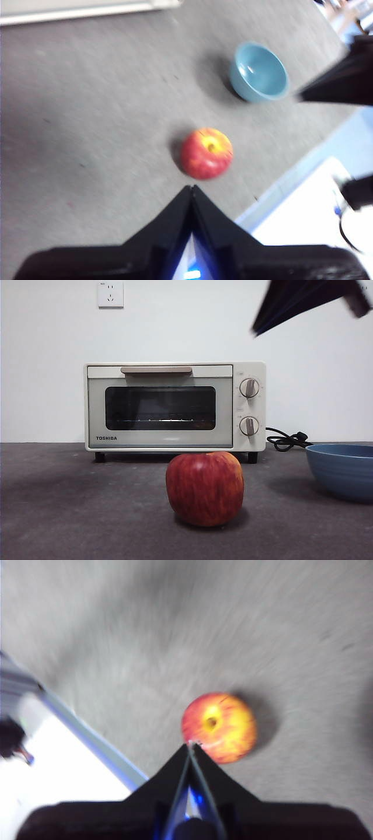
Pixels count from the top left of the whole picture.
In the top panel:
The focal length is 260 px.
- width of the apple at pixel (207, 153) in scene: 8.3 cm.
- front-most of the bowl at pixel (260, 71), the apple at pixel (207, 153): The apple.
